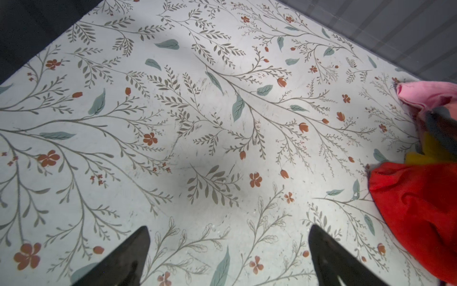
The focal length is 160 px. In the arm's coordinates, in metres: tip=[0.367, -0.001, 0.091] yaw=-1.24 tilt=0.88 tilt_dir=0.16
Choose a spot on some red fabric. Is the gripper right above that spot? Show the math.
Red fabric: pixel (413, 192)
Spot straight below the gripper: (211, 226)
Gap right in the picture ≈ 0.256 m
Gap up in the picture ≈ 0.034 m
Picture right, in the arm's axes = (cos(yaw), sin(yaw)) = (cos(-1.24), sin(-1.24)) = (0.325, -0.946)
Picture up, in the arm's axes = (-sin(yaw), cos(yaw)) = (0.946, 0.325)
Move = gap right × picture right + gap up × picture up = 0.256 × (0.325, -0.946) + 0.034 × (0.946, 0.325) = (0.115, -0.231) m
New position = tip + move = (0.367, -0.001) + (0.115, -0.231) = (0.482, -0.232) m
Length of the move = √(0.115² + (-0.231)²) = 0.258 m
Lined up (within 0.02 m)? 0.258 ≥ 0.02, so no
